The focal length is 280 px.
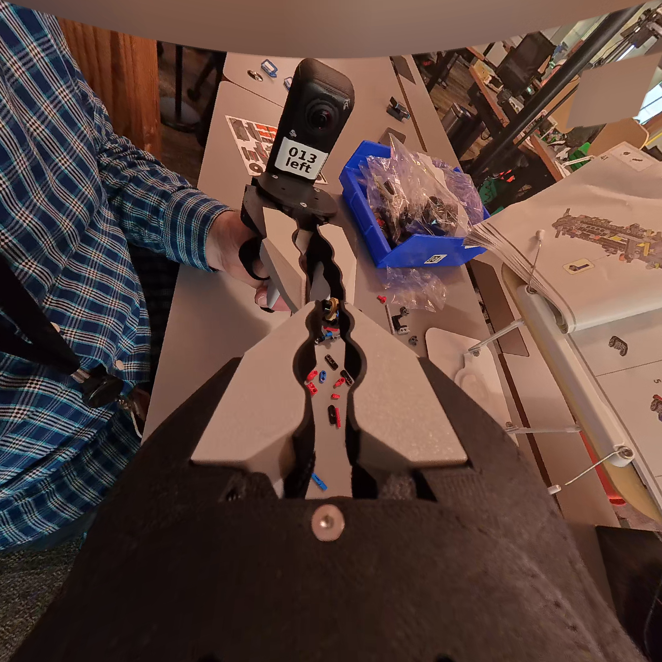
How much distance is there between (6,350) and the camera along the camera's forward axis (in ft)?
0.586

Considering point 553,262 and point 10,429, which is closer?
point 10,429

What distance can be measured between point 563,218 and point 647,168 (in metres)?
0.102

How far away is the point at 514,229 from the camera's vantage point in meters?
0.400

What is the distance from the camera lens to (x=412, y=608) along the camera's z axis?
40mm

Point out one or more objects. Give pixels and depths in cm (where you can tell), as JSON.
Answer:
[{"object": "open instruction booklet", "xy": [591, 250], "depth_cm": 33.1}, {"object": "tan gear", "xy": [333, 305]}]

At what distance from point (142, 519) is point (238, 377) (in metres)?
0.040

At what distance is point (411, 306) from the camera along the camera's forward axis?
1.643 feet

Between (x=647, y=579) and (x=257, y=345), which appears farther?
(x=647, y=579)

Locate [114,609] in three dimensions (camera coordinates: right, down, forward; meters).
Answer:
(-0.031, 0.040, 0.040)

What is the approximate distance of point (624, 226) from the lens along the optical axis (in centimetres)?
33.1

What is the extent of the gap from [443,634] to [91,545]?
0.195 ft

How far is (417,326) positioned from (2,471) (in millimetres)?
501

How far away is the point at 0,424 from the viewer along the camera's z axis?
0.610 feet

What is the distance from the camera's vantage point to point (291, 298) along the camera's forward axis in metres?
0.170

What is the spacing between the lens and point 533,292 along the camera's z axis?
343 millimetres

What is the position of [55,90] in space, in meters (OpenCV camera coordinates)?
(-0.214, -0.187, 0.216)

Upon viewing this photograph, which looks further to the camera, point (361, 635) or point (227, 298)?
point (227, 298)
